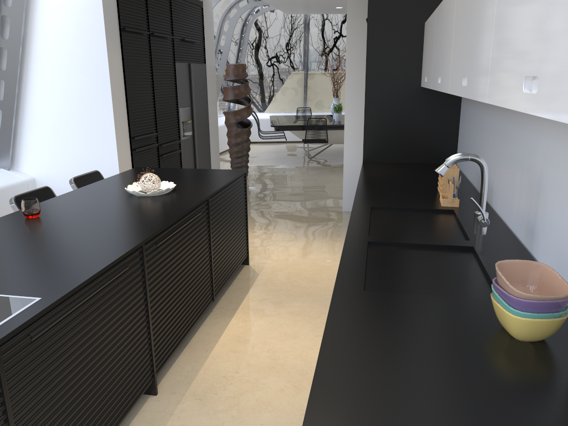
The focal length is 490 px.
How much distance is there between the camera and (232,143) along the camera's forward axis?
8.06 metres

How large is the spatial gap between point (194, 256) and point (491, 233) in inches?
67.7

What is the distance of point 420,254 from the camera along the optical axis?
219 cm

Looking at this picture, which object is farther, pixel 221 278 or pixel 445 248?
pixel 221 278

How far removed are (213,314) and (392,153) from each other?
2.15 m

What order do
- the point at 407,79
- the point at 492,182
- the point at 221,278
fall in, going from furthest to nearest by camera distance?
the point at 407,79 → the point at 221,278 → the point at 492,182

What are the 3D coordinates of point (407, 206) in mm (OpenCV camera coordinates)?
(743, -42, 2949)

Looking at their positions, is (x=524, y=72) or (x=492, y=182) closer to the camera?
(x=524, y=72)

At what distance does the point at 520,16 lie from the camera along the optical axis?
1220 millimetres

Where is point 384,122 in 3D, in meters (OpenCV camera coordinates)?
(0.89, -0.80, 4.37)

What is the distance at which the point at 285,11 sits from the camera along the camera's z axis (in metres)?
10.1

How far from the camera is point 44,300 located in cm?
173

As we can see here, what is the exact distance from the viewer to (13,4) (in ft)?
15.0

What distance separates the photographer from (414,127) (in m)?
4.33

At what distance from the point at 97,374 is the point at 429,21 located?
325 cm

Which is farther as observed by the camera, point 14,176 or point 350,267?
point 14,176

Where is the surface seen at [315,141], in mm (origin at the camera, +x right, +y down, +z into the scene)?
(579, -1303, 8926)

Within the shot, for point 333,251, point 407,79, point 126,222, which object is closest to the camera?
point 126,222

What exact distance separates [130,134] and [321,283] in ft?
8.42

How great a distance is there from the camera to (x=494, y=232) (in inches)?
96.1

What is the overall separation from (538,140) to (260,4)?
8.94 m

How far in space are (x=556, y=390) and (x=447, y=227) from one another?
4.69 ft

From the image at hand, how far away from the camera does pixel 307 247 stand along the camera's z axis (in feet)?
15.8
